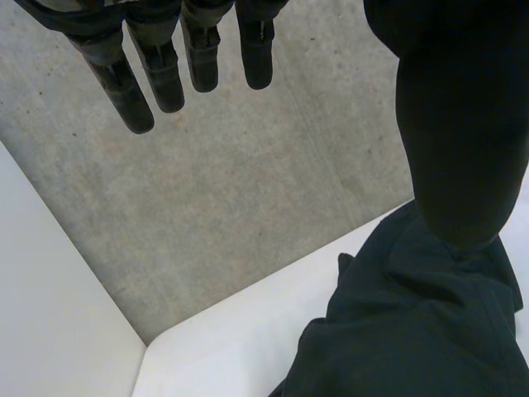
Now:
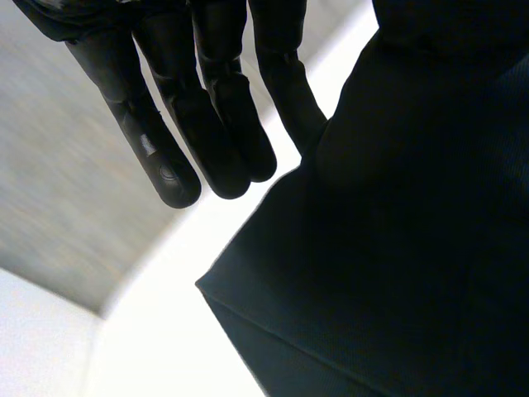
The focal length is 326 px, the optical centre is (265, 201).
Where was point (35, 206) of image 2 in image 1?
[141, 241]
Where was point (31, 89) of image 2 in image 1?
[181, 159]
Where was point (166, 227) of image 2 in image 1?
[227, 294]
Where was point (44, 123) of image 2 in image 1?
[177, 185]
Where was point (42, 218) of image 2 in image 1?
[141, 251]
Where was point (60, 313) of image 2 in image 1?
[122, 333]
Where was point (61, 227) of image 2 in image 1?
[151, 263]
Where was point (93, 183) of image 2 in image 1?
[190, 239]
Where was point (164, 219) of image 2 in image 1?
[229, 287]
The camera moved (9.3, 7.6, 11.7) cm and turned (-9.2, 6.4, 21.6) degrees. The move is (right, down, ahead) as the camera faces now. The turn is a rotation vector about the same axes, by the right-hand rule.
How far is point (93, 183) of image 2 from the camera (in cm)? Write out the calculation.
Match in image 1: (190, 239)
Lens distortion: small
Without the rotation = (190, 239) rotated by (9.2, -6.4, -21.6) degrees = (163, 220)
Shift in x = 163 - 93 = 70 px
Pixels from centre = 163 - 265 = -102 px
Depth = (focal length · move right - pixels from centre · move ahead) / shift = (326 · 9.3 - (-102) · 11.7) / 70 = (3031.8 - (-1193.4)) / 70 = 4225.2 / 70 = 60.4 cm
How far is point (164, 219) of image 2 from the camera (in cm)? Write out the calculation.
Match in image 1: (229, 287)
Lens distortion: small
Without the rotation = (229, 287) rotated by (9.2, -6.4, -21.6) degrees = (218, 248)
Shift in x = 218 - 164 = 54 px
Pixels from centre = 218 - 265 = -47 px
Depth = (focal length · move right - pixels from centre · move ahead) / shift = (326 · 9.3 - (-47) · 11.7) / 54 = (3031.8 - (-549.9)) / 54 = 3581.7 / 54 = 66.3 cm
